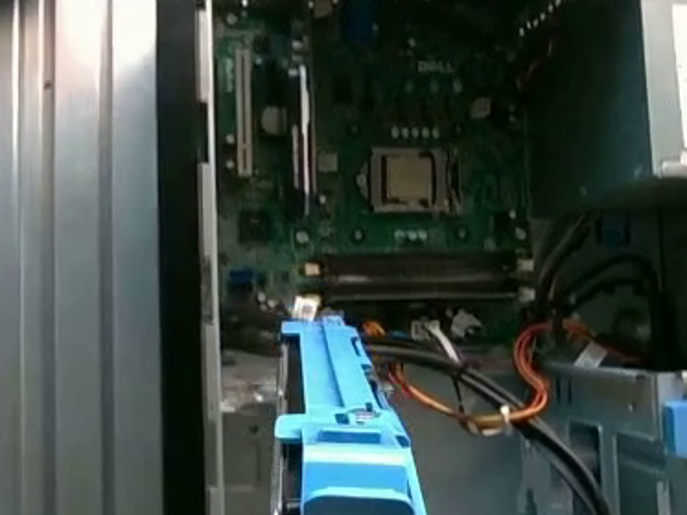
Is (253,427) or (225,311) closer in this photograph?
(225,311)

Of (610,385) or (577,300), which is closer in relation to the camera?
(610,385)

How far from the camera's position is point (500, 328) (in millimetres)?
520

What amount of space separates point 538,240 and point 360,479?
458mm

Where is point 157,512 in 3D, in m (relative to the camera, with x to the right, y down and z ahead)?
(-0.127, 0.174, 0.483)

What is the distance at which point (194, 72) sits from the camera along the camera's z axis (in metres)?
0.34

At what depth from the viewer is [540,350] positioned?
51.1 cm

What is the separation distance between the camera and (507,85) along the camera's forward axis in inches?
21.20

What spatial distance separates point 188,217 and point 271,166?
0.17m

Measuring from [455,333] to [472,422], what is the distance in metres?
0.08

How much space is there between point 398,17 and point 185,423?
30.8 centimetres

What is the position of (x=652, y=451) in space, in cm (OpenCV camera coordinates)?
(16.0, 10.1, 38.4)

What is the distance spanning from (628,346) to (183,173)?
36.1 cm

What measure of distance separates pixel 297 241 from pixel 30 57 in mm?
230

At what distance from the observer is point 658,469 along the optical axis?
1.249 ft

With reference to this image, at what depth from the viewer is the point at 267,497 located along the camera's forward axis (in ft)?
1.63

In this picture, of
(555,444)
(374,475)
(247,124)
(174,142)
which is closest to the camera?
(374,475)

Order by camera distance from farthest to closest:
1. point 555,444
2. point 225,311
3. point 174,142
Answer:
1. point 225,311
2. point 555,444
3. point 174,142

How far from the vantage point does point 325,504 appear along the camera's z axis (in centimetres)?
10.6

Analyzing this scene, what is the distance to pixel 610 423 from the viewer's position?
16.82 inches

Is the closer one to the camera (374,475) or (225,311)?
(374,475)

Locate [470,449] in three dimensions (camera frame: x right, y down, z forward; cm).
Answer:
(9.1, 13.9, 52.7)

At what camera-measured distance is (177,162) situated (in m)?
0.34
